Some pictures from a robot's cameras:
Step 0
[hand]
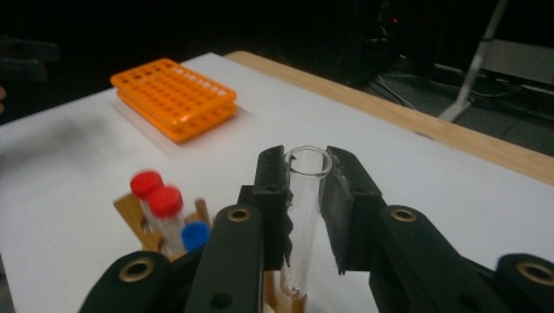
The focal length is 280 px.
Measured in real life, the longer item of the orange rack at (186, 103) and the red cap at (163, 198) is the orange rack.
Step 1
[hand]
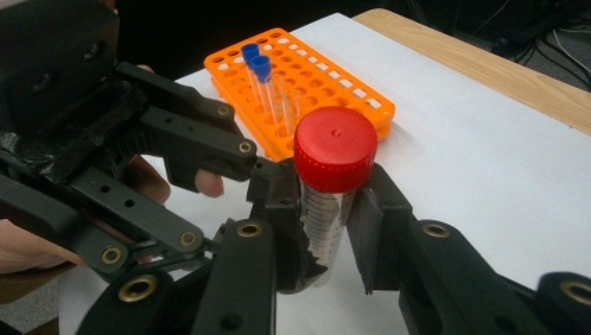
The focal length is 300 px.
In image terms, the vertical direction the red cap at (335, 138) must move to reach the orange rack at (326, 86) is up.
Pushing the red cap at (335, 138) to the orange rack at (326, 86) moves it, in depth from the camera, farther
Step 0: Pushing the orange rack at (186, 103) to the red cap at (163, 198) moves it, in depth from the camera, closer
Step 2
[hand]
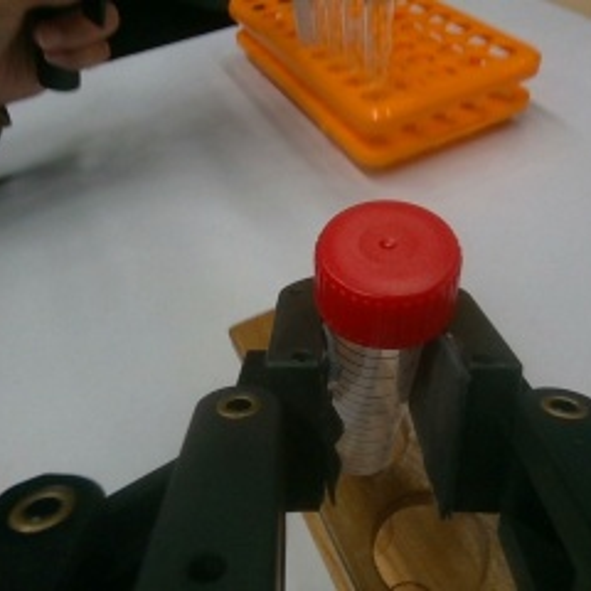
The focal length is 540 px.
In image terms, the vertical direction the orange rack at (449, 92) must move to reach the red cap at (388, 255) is down.
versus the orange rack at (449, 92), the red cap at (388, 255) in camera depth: closer
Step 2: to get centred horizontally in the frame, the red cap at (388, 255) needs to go left.
